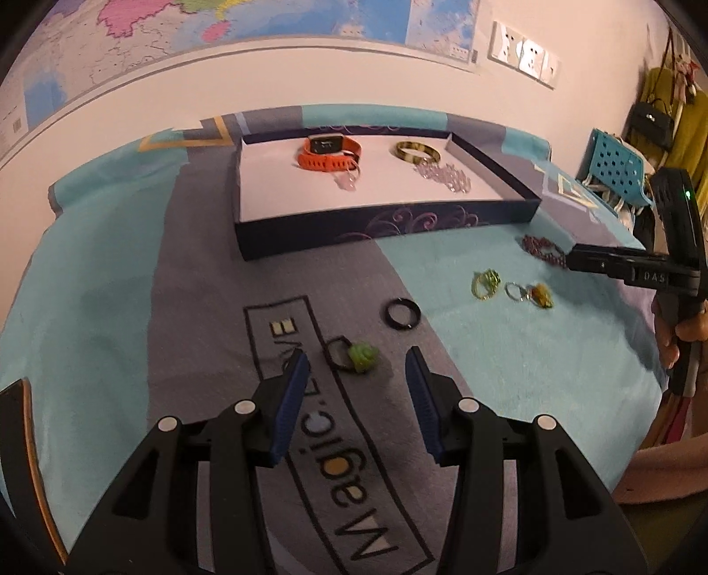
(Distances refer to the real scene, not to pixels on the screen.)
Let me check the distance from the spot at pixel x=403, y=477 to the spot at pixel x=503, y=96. 63.5 cm
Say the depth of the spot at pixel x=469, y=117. 42.2 cm
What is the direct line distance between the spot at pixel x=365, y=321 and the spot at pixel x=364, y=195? 13.4 cm
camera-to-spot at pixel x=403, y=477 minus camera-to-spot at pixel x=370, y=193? -14.4 cm
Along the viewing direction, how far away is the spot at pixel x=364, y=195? 24.1 cm
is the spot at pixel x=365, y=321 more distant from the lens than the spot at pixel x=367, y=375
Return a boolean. true
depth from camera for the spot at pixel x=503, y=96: 40.1 cm
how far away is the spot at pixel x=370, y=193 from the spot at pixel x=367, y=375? 17.2 cm
